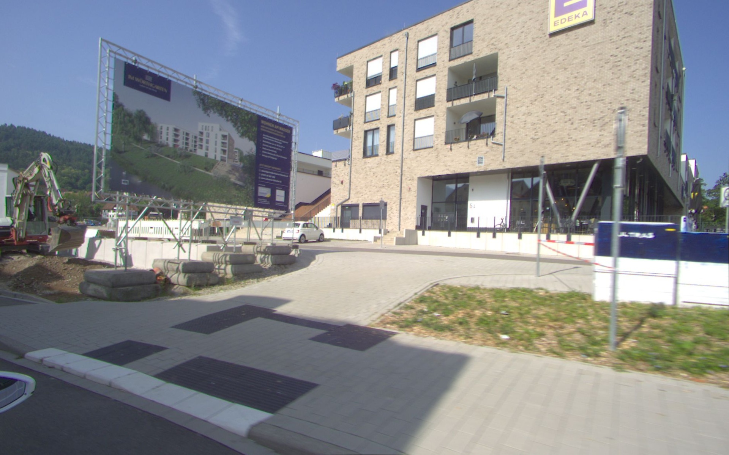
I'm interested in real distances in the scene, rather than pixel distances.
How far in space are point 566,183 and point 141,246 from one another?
84.8 feet

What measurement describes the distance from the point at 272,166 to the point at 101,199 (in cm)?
552

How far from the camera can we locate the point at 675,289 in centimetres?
611

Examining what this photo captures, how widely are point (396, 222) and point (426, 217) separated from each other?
2.56 meters

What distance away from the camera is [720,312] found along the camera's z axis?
5879mm

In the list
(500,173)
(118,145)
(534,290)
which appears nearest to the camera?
(534,290)

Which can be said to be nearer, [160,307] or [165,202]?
[160,307]

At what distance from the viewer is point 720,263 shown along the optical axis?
590 cm

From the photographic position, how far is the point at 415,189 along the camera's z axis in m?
30.0

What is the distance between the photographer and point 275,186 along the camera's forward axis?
13.2 meters

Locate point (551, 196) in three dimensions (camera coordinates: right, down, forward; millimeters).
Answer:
(11573, -2242, 23095)

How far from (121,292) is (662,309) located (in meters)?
10.5

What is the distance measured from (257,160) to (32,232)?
11.3 meters

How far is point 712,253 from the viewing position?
19.4ft

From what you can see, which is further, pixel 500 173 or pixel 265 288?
pixel 500 173

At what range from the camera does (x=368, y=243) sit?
25923mm

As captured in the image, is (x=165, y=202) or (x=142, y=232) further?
(x=142, y=232)

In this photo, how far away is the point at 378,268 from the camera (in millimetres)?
10520

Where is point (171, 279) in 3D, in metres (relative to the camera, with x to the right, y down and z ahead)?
(-5.20, 1.17, 10.03)

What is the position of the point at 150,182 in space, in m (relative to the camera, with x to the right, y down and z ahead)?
(-5.46, -1.26, 9.48)

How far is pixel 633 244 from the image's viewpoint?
6.30 m

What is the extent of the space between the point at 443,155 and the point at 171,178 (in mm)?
21845

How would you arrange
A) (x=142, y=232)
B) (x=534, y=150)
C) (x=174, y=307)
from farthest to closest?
1. (x=534, y=150)
2. (x=142, y=232)
3. (x=174, y=307)
